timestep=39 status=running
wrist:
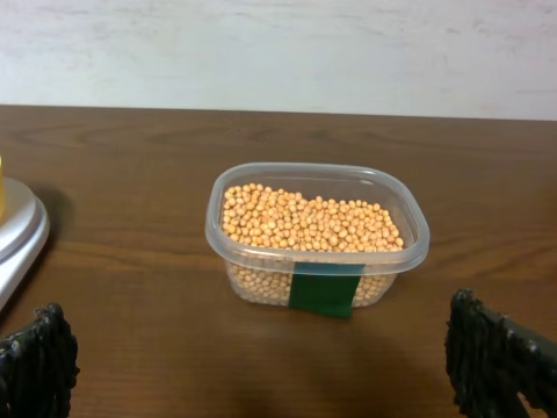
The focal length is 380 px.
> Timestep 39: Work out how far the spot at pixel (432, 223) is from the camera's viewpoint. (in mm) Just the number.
399
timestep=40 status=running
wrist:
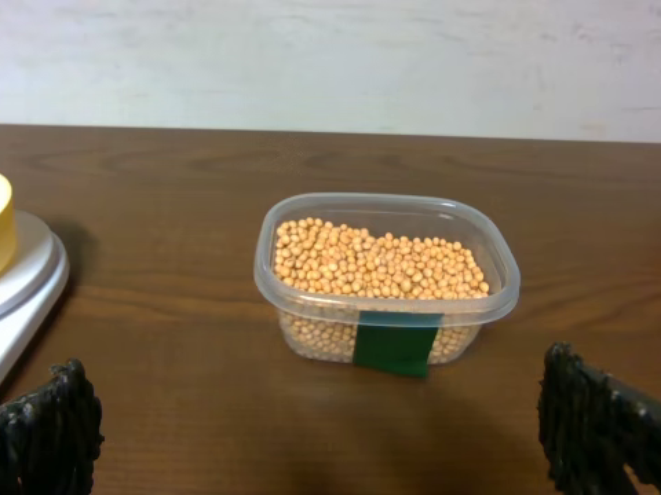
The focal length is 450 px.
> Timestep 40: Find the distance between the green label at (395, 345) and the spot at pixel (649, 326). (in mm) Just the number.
211
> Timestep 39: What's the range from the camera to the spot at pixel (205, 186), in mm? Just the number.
426
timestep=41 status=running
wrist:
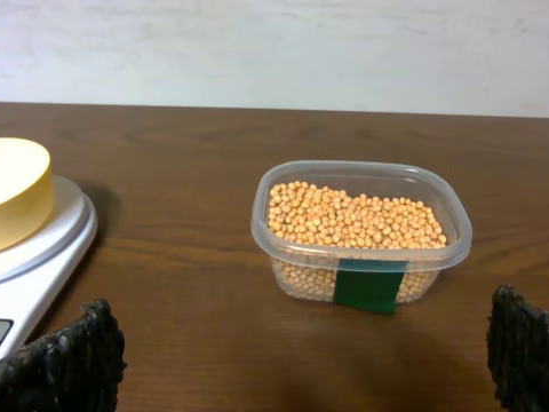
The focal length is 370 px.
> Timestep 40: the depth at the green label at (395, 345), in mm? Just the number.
275
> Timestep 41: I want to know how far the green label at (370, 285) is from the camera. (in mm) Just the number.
266
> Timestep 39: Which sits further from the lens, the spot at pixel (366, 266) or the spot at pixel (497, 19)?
spot at pixel (497, 19)
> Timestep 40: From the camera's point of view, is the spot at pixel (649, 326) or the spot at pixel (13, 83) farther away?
spot at pixel (13, 83)
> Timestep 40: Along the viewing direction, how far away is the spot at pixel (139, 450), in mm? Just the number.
242
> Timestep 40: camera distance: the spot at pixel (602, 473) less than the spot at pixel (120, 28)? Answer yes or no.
yes
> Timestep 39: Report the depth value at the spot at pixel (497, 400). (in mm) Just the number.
74
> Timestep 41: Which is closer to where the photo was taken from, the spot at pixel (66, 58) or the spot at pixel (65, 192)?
spot at pixel (65, 192)
